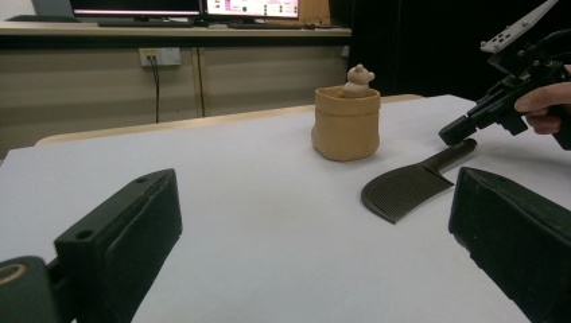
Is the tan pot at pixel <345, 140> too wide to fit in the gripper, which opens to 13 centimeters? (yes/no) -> No
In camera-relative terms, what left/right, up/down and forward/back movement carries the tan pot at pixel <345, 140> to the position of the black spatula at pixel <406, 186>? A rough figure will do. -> Right: 5 centimeters / down: 5 centimeters / back: 4 centimeters
